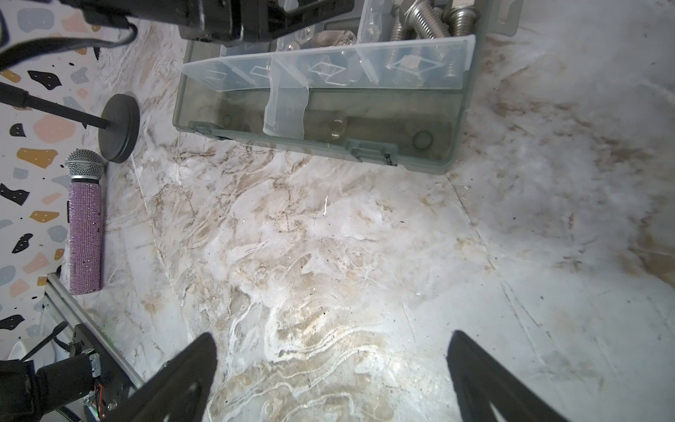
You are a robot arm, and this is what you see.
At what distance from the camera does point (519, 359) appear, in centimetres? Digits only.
15.6
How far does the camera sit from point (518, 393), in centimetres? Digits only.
6.4
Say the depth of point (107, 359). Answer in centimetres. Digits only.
39.2
